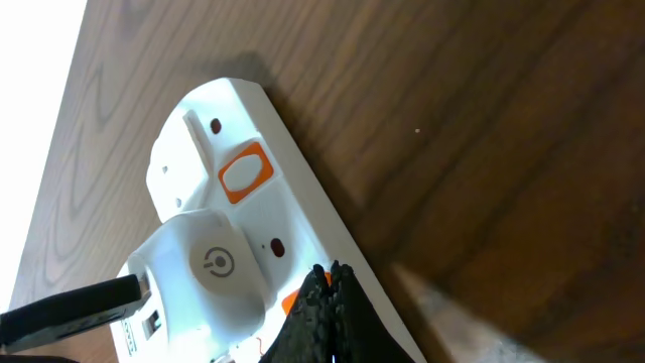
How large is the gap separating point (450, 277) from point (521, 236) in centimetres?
2.4

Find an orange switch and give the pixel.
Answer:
(290, 300)

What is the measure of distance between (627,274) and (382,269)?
0.206ft

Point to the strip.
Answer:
[232, 218]

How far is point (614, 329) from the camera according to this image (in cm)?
7.5

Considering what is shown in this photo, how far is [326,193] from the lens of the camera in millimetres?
126

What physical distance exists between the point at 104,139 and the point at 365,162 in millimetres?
256

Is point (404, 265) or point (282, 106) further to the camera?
point (282, 106)

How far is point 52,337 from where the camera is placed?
0.084 meters

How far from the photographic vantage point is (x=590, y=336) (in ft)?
0.256

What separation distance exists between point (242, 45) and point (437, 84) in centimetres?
9.7

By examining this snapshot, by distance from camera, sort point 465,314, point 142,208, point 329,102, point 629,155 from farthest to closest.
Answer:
point 142,208 > point 329,102 > point 465,314 > point 629,155

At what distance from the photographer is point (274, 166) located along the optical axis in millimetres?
118

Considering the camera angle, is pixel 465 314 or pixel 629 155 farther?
pixel 465 314

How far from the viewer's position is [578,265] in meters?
0.078

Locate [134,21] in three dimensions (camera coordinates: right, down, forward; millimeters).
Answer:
(-128, -109, 224)

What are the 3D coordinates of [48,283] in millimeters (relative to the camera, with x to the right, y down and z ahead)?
(-369, 142, 441)

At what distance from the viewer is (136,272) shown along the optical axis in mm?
99

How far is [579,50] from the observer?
0.076m

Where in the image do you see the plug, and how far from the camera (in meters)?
[218, 264], 0.095 meters
